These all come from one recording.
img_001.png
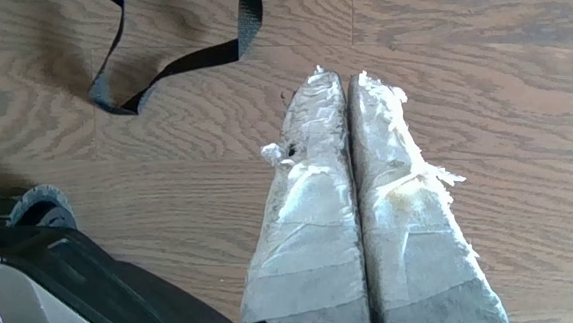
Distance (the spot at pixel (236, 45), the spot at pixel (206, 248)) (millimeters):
245
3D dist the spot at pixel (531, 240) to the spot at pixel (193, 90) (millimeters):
430
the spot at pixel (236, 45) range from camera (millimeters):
545
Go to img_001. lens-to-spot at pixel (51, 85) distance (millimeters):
591
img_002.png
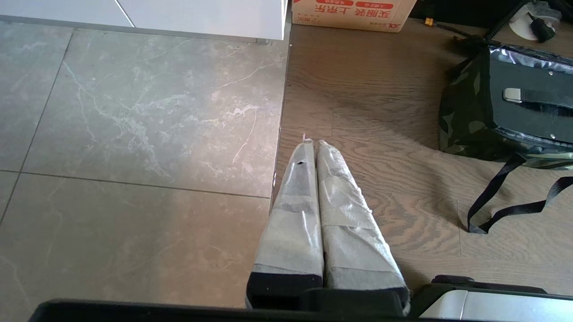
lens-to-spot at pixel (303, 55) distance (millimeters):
799
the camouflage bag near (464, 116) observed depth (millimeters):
636
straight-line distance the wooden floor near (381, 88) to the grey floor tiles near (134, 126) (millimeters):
656
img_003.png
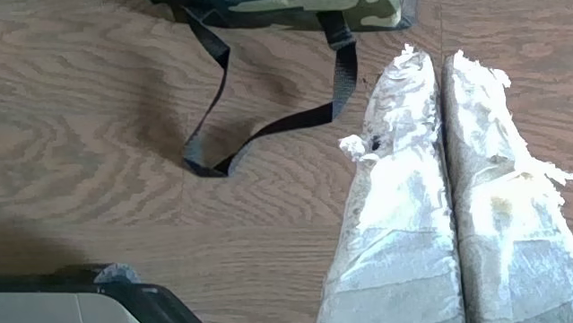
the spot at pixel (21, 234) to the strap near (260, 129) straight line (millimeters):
311
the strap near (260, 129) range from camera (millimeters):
701
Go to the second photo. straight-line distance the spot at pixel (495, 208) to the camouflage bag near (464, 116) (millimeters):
246
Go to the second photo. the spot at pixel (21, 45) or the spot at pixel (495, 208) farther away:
spot at pixel (21, 45)
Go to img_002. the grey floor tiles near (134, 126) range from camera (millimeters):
733
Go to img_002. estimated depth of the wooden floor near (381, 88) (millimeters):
775
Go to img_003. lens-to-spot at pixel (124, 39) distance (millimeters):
760
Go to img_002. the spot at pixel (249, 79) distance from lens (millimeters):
777
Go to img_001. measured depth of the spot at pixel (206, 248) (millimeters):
609
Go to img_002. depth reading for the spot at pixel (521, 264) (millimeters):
658
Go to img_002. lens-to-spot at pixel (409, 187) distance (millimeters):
703
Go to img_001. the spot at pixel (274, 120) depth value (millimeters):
573
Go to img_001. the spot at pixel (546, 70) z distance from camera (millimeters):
536
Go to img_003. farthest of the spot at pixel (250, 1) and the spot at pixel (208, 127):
spot at pixel (208, 127)
